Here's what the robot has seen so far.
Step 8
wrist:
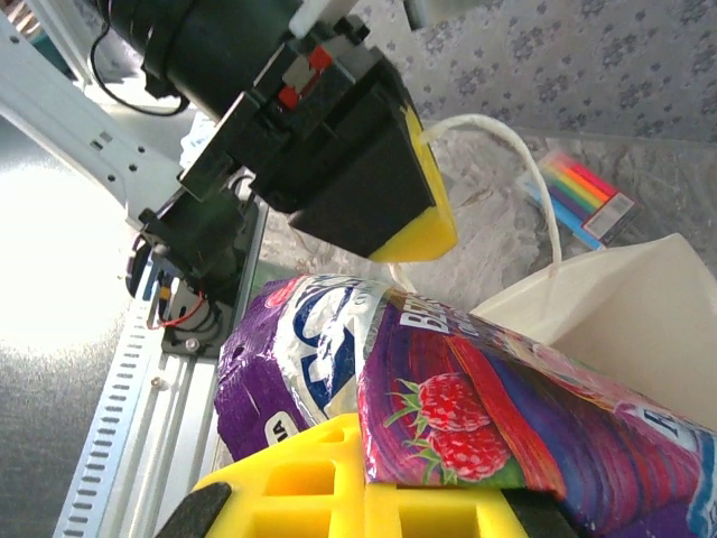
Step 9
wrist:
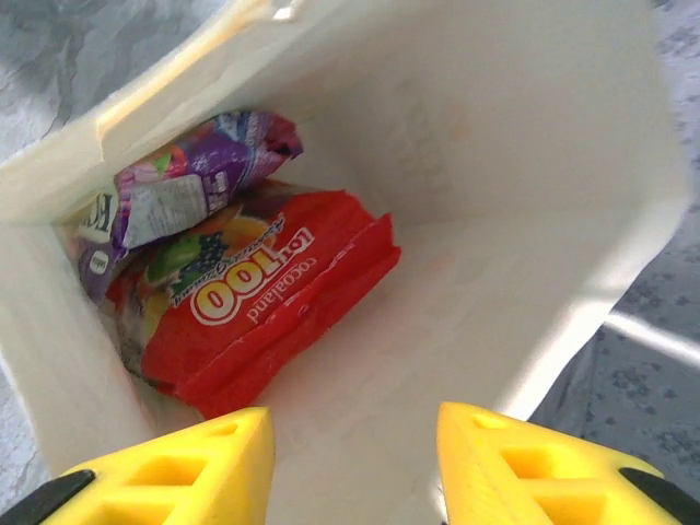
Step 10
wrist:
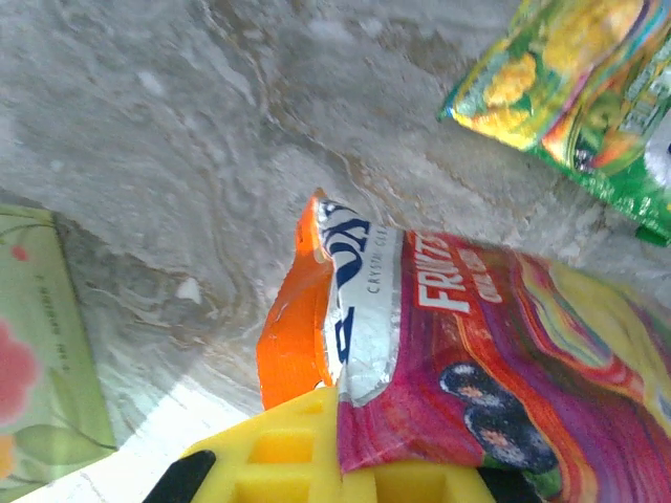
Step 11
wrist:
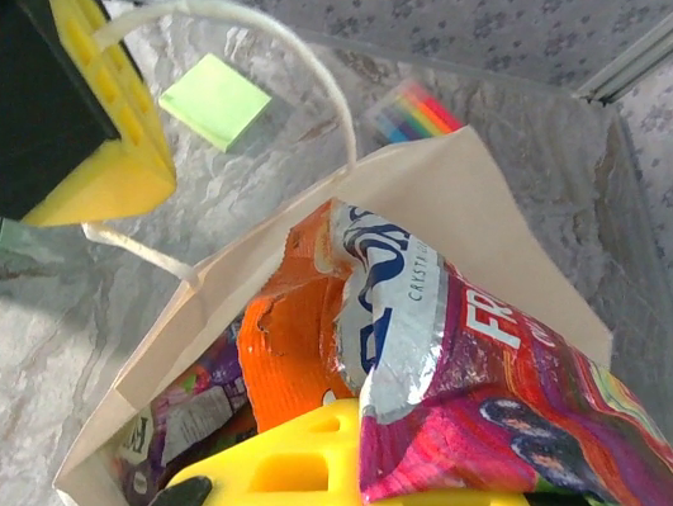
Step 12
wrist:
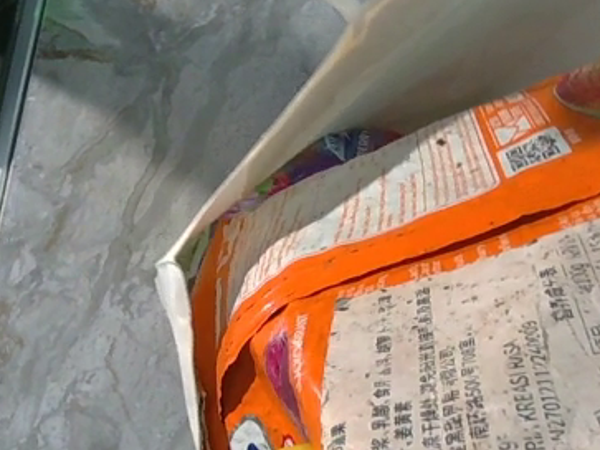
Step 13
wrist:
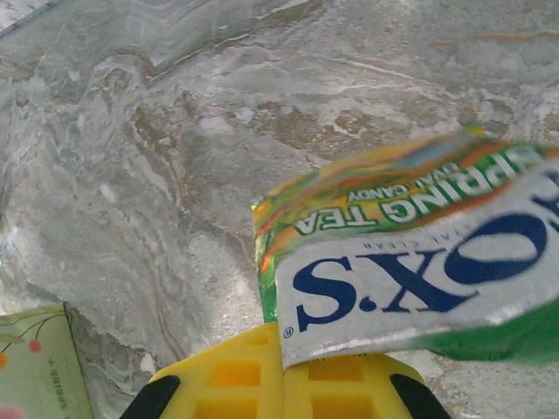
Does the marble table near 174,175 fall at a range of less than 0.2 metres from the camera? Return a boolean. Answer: False
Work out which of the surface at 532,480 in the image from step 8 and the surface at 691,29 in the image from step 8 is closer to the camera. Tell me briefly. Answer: the surface at 532,480 in the image from step 8
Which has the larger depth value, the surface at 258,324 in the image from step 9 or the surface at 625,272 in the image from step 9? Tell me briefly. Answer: The surface at 258,324 in the image from step 9 is further.
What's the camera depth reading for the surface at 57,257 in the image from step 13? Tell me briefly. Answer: 0.402 metres from the camera.
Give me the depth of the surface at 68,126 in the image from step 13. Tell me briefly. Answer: It's 0.418 metres away.
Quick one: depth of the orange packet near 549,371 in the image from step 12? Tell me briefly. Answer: Close to 0.072 metres.
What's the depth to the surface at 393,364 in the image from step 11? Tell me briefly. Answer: I'd estimate 0.074 metres.
